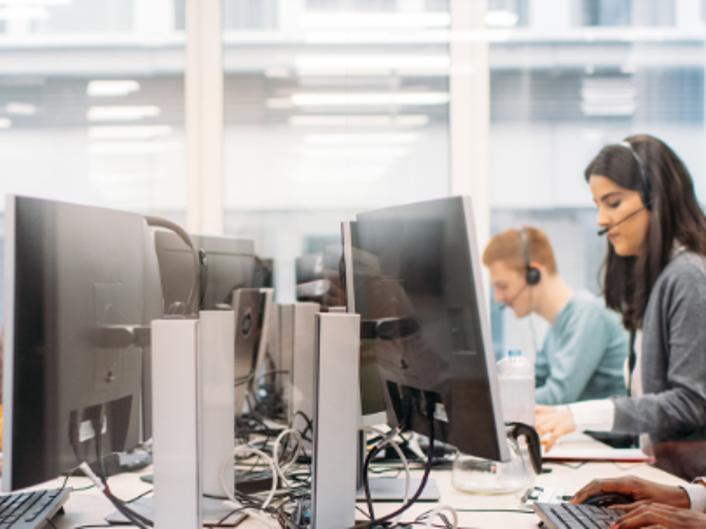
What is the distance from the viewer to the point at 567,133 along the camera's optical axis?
3.85 m

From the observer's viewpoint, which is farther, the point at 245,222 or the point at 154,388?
the point at 245,222

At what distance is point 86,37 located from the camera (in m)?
3.61

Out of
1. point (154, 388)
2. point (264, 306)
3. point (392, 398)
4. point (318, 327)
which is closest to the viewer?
point (154, 388)

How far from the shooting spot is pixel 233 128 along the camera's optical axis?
11.9 ft

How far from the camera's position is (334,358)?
127 centimetres

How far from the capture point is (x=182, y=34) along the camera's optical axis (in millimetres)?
3652

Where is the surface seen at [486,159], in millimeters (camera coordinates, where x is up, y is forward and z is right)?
(410, 3789, 516)

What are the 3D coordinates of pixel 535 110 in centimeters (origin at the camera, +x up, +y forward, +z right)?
(60, 384, 71)

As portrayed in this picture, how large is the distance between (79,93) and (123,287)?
2.56 meters

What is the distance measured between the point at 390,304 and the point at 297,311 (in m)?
0.38

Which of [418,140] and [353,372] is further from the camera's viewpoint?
[418,140]

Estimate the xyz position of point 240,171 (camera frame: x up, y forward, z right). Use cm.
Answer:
(37, 363, -46)

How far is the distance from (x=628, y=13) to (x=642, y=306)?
158 centimetres

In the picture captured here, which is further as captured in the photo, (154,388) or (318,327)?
(318,327)

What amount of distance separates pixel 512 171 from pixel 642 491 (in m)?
2.45

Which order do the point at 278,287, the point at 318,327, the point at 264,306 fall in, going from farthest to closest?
1. the point at 278,287
2. the point at 264,306
3. the point at 318,327

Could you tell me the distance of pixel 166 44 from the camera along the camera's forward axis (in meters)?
3.64

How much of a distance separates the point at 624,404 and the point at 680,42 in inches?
78.4

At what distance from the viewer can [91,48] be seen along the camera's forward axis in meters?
3.60

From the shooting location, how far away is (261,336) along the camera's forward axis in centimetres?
210

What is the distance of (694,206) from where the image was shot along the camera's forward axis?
263cm

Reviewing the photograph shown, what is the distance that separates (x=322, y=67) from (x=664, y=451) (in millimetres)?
2013
